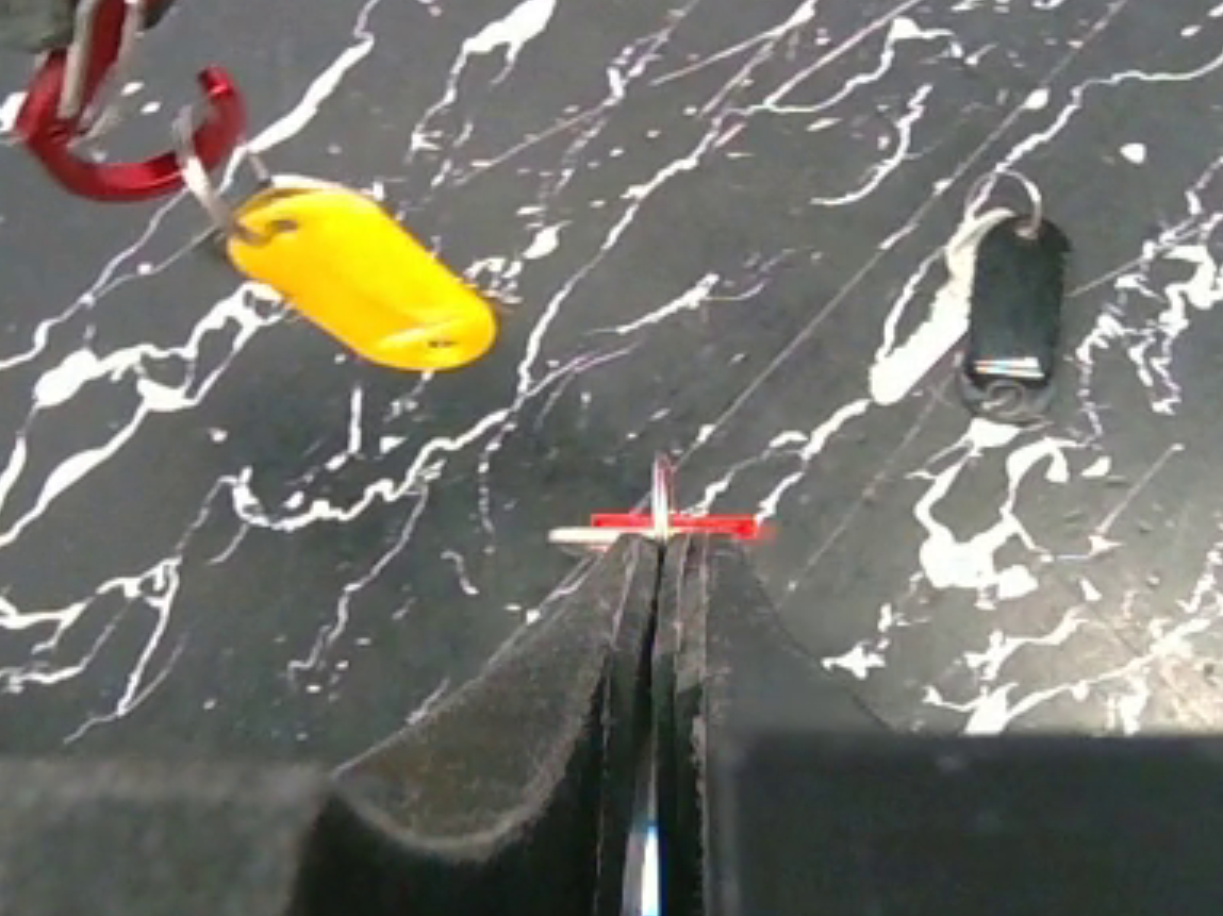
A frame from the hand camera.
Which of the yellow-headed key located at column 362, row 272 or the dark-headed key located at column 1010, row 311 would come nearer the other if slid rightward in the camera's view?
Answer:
the yellow-headed key
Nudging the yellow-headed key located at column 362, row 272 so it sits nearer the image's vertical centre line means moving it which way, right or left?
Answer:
right
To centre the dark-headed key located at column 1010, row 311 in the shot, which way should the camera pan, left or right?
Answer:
right
